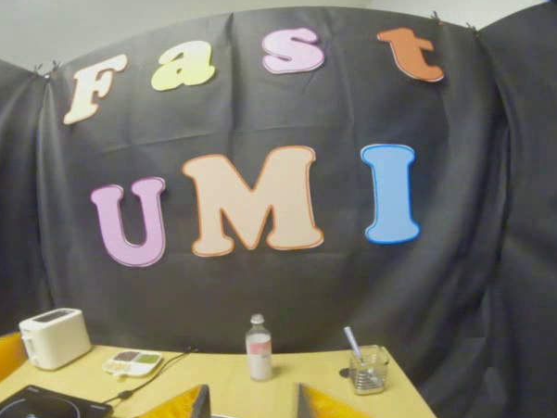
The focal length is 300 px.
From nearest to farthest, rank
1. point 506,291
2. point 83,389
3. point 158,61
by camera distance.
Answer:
point 83,389
point 506,291
point 158,61

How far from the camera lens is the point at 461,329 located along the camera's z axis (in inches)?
30.70

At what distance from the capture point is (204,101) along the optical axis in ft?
2.796

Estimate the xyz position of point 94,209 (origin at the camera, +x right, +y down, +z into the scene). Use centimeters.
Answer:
(-61.1, -2.3, 87.5)

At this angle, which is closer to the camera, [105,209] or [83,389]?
[83,389]

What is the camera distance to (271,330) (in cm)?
82.5

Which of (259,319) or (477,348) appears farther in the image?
(477,348)

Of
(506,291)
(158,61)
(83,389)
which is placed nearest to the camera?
(83,389)

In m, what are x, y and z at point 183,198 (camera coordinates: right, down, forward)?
(-0.273, -0.040, 0.844)

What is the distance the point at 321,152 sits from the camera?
81.1 cm

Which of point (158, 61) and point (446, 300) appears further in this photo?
point (158, 61)

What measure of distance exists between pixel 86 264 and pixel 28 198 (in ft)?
1.329

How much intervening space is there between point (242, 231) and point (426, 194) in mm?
545

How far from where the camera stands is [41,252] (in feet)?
2.851

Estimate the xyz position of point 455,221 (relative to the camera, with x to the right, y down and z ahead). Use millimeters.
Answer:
(522, 14, 774)

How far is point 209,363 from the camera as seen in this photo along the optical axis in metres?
0.721

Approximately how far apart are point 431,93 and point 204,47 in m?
0.736

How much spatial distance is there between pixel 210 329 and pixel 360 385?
49.8cm

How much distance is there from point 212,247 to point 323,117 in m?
0.528

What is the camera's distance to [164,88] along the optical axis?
86.8 cm

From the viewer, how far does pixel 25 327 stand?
528mm

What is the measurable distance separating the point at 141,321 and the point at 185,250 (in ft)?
1.071

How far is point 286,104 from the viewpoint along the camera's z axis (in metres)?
0.824
